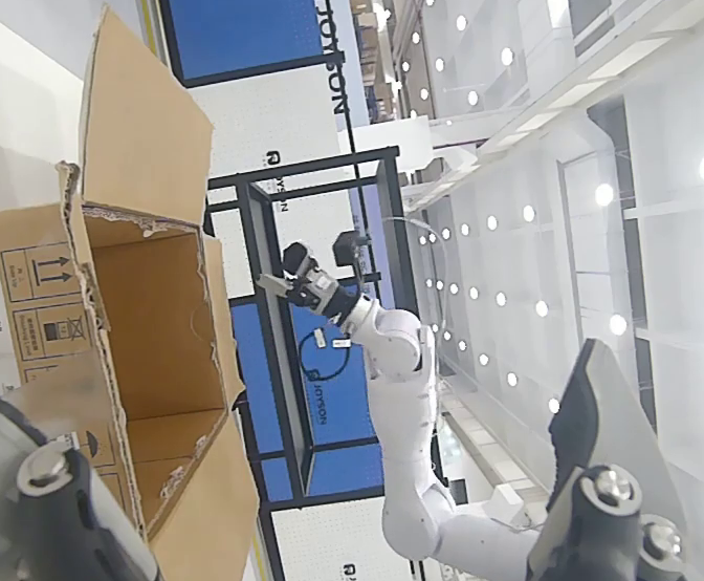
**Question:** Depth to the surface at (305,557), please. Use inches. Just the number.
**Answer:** 124.9

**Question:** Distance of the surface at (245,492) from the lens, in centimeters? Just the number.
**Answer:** 58.5

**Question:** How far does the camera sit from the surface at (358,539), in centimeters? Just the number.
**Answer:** 315.3

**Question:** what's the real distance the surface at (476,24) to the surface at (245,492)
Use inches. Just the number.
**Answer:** 250.8

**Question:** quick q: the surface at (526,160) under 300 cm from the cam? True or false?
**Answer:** false

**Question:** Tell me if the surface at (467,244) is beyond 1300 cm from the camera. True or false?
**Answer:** false

